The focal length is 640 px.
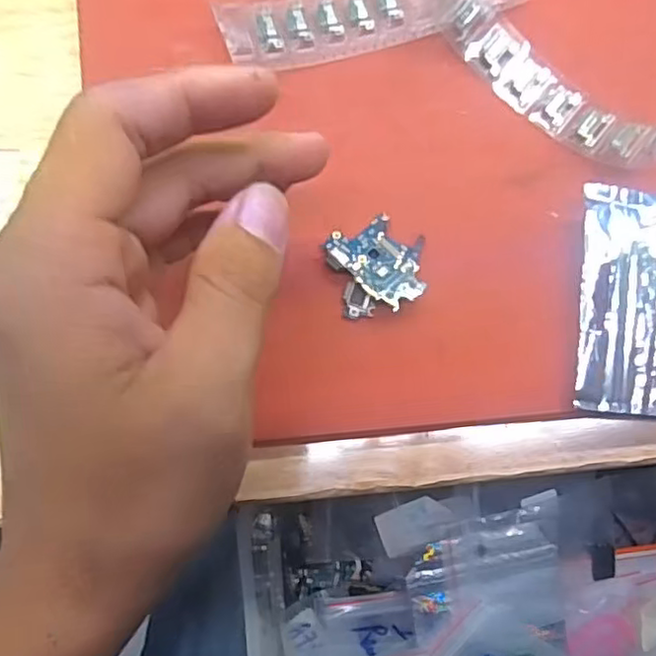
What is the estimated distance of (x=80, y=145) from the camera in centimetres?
16.0

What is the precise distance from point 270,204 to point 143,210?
3.3cm

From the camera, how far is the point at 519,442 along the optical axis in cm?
23.6

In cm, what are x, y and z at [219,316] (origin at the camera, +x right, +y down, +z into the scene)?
(-2.4, -0.1, 16.2)

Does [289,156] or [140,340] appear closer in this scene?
[140,340]

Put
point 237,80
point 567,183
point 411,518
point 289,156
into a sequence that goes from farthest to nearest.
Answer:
point 411,518
point 567,183
point 289,156
point 237,80

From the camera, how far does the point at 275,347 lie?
9.30 inches

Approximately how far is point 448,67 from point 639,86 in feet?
0.26

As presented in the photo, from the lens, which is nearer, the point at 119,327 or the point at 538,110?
the point at 119,327

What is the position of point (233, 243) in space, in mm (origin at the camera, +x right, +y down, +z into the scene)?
(-22, -20, 173)

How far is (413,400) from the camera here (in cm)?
23.7

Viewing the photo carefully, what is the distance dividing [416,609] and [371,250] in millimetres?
167

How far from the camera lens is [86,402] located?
150mm

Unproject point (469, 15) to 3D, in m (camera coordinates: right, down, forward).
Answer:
(0.057, -0.116, 0.257)

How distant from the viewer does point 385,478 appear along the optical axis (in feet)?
0.77

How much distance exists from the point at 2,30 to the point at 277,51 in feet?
0.34

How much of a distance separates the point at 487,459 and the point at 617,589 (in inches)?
5.24

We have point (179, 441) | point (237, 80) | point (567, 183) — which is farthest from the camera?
point (567, 183)

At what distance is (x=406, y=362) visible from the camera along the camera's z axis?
240mm

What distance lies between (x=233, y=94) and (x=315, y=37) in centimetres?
10.0

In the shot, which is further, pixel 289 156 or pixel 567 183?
pixel 567 183

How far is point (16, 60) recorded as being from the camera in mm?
277

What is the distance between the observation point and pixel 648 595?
29.2 cm
